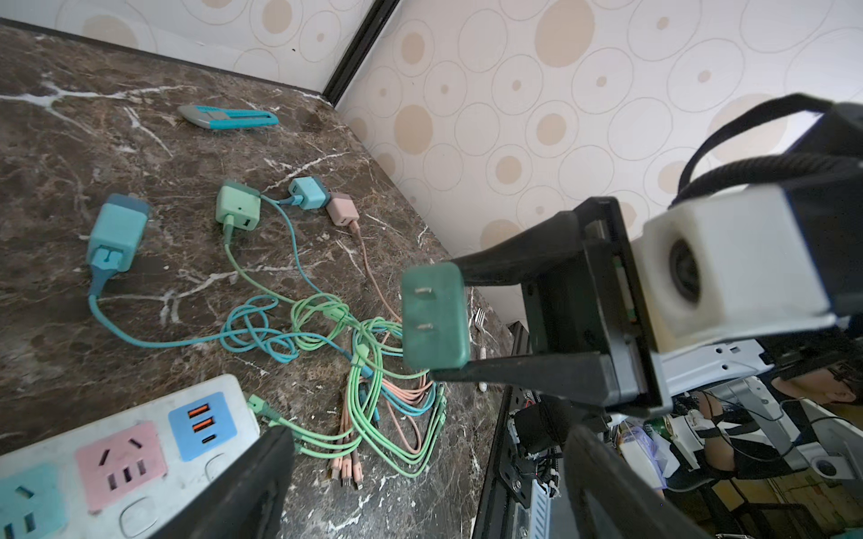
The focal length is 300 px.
Knock the teal socket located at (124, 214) into the green plug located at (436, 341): which way does the green plug go on camera, left or right?
Answer: Right.
If a robot cleared objects in order of distance from the camera, farthest first, would the teal socket be cleared before the green plug?
Answer: Yes.
Someone sees this photo reflected in a mirror. Which half, right or left, should they look at to find the teal socket?
Answer: Right.
